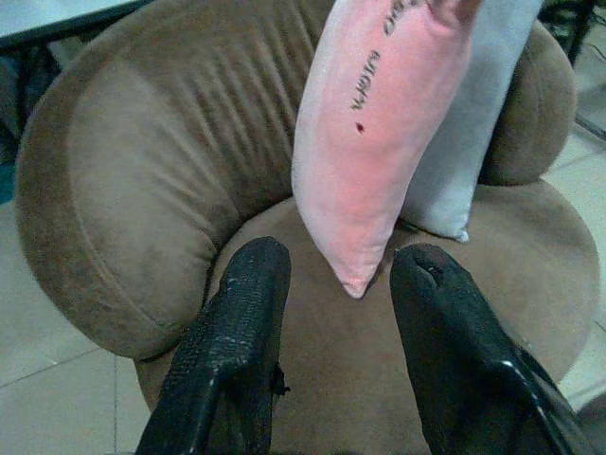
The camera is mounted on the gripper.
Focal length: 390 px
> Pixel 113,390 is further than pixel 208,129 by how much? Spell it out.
thirty-one centimetres
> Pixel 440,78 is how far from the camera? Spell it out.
thirty-seven centimetres
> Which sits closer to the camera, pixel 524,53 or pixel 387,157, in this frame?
pixel 387,157
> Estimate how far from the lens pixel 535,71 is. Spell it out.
sixty centimetres
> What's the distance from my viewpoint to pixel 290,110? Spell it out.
sixty-eight centimetres
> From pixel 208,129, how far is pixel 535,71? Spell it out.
fifty-two centimetres
